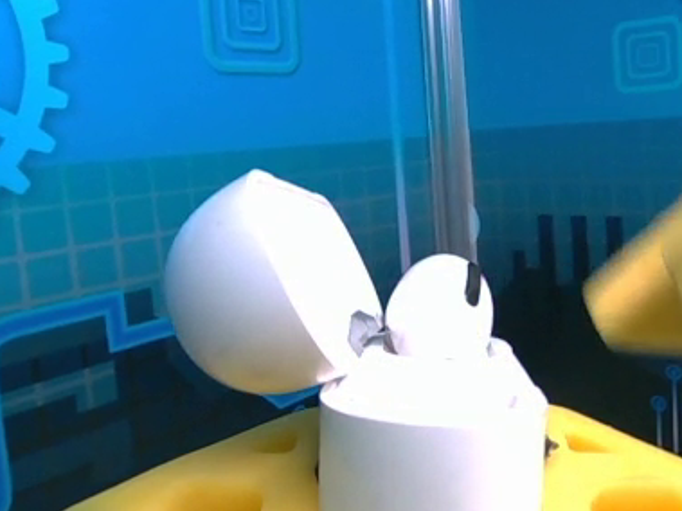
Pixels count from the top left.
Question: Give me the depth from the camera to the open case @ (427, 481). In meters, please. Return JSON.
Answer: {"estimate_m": 0.056}

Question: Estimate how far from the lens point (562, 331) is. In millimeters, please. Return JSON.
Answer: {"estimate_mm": 826}

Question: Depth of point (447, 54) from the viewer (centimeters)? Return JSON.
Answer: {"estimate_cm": 84.2}

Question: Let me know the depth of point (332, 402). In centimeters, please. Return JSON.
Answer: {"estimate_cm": 6.0}

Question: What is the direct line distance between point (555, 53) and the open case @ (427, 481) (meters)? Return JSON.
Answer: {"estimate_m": 0.787}

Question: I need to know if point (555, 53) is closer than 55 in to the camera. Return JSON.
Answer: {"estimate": true}

